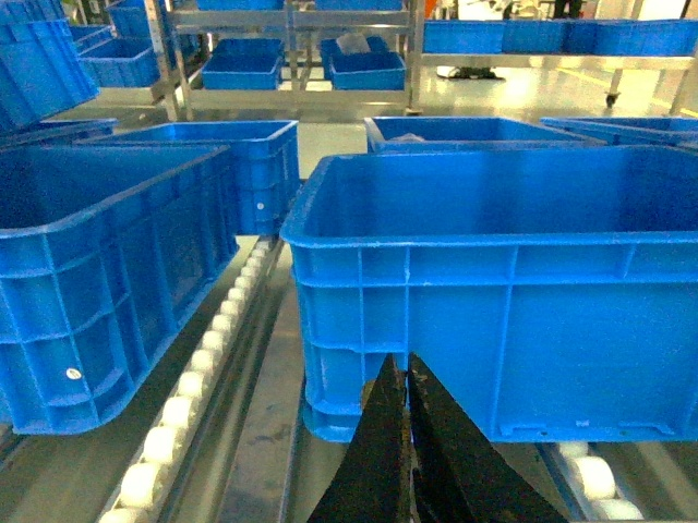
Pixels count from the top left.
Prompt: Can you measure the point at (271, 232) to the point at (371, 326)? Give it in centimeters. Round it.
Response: approximately 50 cm

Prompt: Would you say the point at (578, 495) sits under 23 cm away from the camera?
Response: no

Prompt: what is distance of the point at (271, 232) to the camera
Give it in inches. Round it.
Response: approximately 30 in

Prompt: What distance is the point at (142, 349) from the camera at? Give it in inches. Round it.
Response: approximately 16 in

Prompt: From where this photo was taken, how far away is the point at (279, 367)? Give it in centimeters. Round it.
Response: approximately 39 cm

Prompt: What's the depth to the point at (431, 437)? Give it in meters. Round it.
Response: approximately 0.08 m

